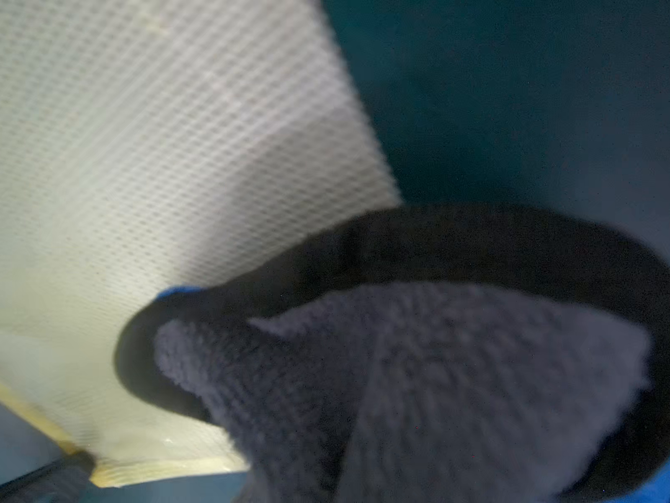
camera-to-point at (92,123) distance (inches) = 2.8
camera-to-point at (140,198) distance (inches) = 3.1
camera-to-point at (111,248) distance (inches) = 3.5
camera-to-point at (561,158) distance (inches) = 2.7
camera-to-point at (89,482) distance (inches) = 7.1
